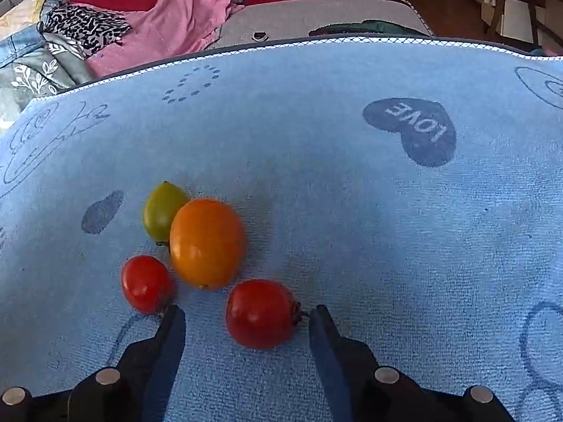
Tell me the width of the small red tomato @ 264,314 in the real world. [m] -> Around 0.029 m.
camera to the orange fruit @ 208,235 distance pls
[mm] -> Around 138 mm.
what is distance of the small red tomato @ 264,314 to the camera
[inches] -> Around 4.7 in.
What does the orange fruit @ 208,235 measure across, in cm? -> Around 3.4 cm.
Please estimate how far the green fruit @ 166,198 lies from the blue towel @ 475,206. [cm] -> Around 16.1 cm.
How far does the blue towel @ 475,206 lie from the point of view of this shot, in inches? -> Around 5.5 in.
